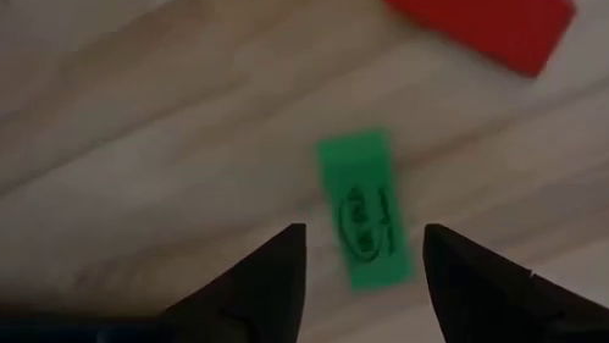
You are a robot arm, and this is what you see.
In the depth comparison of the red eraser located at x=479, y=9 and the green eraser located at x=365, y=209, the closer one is the red eraser.
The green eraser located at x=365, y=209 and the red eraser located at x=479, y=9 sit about 6cm from each other.
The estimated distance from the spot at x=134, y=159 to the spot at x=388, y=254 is 8cm.
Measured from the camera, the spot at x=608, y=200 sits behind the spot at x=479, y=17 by 2cm.
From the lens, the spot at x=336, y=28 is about 11cm away.
